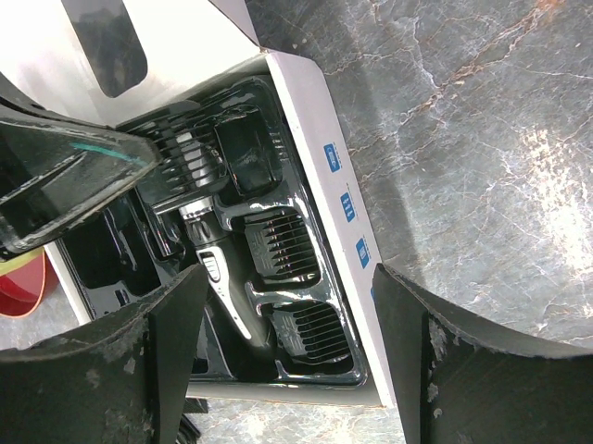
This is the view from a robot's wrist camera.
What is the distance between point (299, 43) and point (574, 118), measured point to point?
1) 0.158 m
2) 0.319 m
1
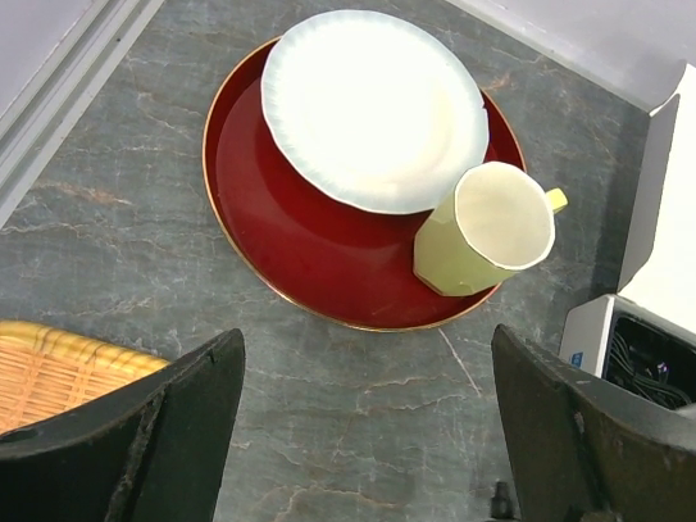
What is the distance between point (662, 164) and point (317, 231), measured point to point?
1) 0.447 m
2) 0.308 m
2
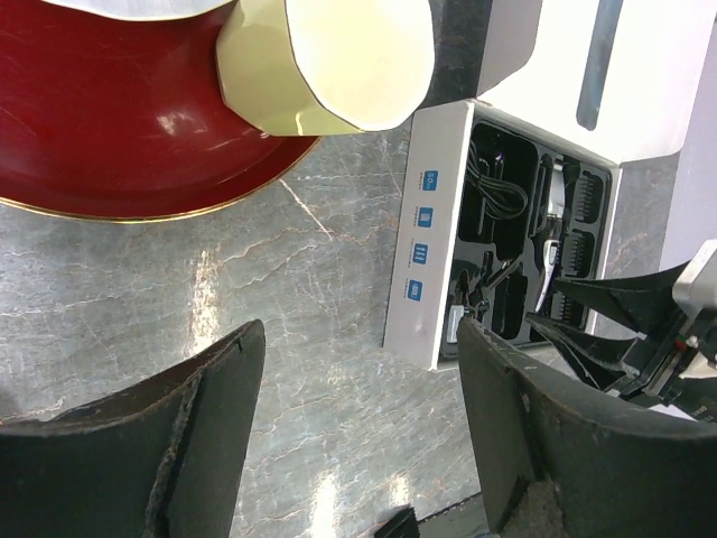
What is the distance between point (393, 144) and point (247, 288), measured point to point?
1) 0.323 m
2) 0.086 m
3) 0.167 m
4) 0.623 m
3
